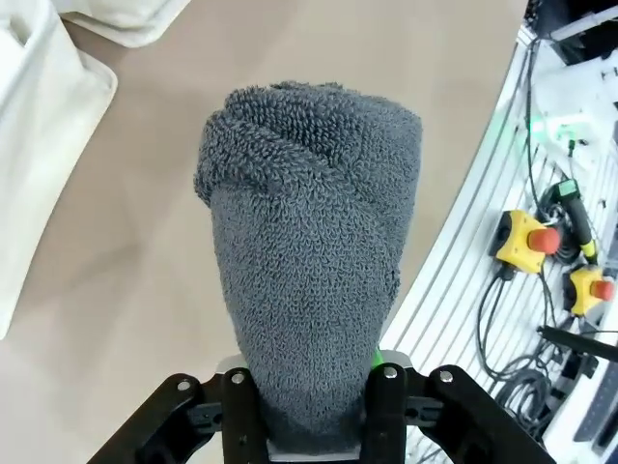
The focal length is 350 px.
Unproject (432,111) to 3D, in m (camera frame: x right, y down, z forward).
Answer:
(0.122, -0.124, 0.316)

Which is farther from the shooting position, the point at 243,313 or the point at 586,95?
the point at 586,95

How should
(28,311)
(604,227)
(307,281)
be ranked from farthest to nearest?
(604,227) > (28,311) > (307,281)

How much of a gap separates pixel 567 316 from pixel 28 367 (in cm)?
86.5

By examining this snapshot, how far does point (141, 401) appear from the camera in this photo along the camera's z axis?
272 millimetres

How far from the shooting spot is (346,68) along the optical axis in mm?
296

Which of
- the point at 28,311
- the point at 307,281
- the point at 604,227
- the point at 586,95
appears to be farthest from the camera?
the point at 604,227

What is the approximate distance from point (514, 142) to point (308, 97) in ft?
1.880

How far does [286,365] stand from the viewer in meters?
0.095

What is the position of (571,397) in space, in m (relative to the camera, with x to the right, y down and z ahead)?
(0.578, 0.352, 0.555)

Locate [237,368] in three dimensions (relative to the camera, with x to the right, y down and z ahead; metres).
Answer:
(-0.023, 0.042, 0.105)

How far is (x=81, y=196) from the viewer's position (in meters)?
0.253

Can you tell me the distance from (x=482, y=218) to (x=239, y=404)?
20.32 inches

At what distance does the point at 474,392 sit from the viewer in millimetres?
91

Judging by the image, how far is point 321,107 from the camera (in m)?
0.081

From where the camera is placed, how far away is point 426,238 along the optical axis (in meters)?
0.321

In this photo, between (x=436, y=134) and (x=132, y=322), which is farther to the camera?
(x=436, y=134)

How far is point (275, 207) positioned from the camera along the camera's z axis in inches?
3.34

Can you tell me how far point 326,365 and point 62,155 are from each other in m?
0.267

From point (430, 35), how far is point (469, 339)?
45.2 cm

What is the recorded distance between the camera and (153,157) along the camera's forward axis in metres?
0.265

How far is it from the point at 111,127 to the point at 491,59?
404mm
